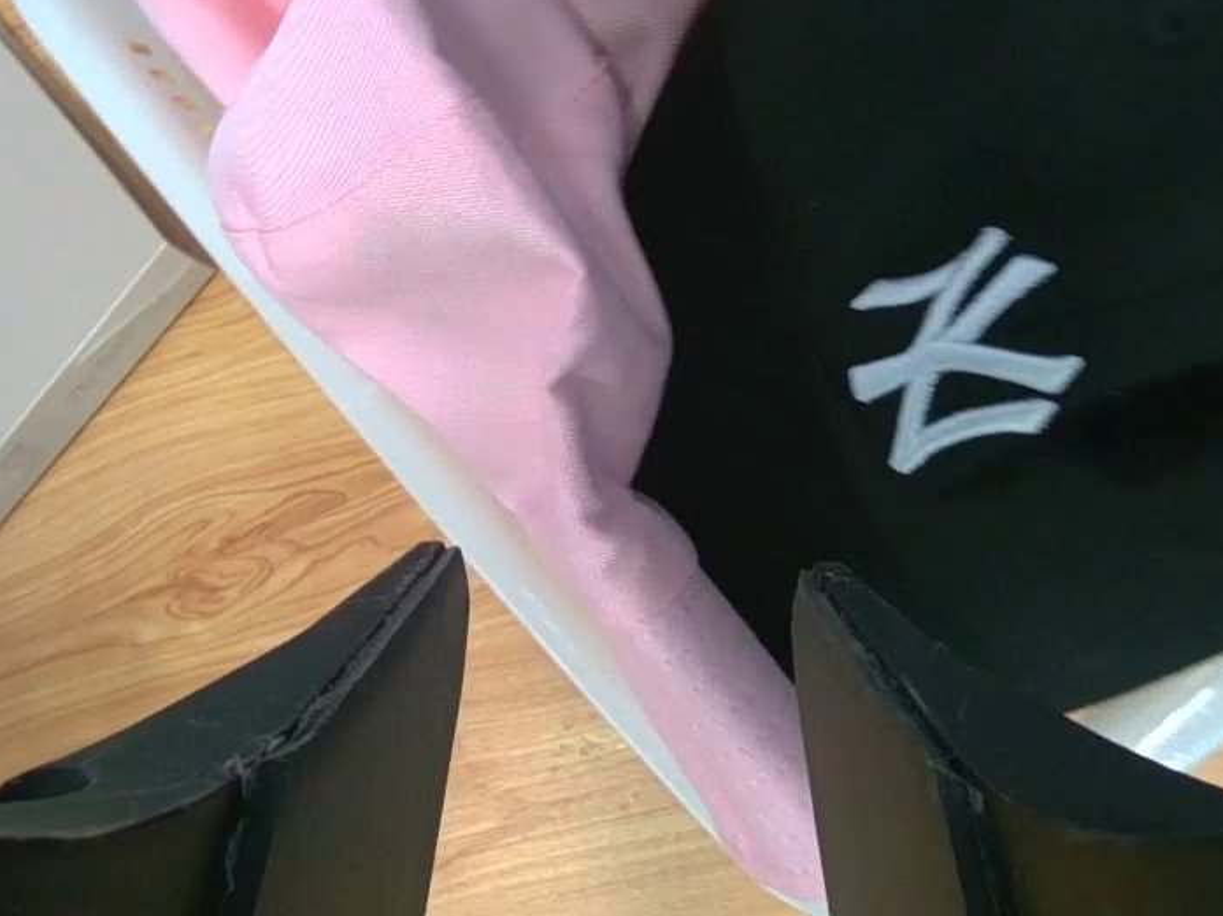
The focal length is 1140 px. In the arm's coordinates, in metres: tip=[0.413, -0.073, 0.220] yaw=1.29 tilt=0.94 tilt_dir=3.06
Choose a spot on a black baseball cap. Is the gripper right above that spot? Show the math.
Black baseball cap: pixel (1185, 125)
Spot straight below the gripper: (733, 545)
Gap right in the image ≈ 0.072 m
Gap up in the image ≈ 0.058 m
Image right, in the arm's axes = (cos(yaw), sin(yaw)) = (cos(1.29), sin(1.29)) = (0.277, 0.961)
Image up, in the arm's axes = (-sin(yaw), cos(yaw)) = (-0.961, 0.277)
Move = gap right × image right + gap up × image up = 0.072 × (0.277, 0.961) + 0.058 × (-0.961, 0.277) = (-0.036, 0.085) m
Goal = tip + move = (0.413, -0.073) + (-0.036, 0.085) = (0.377, 0.012) m
Length of the move = √((-0.036)² + 0.085²) = 0.092 m
Lined up (within 0.02 m)? 0.092 ≥ 0.02, so no
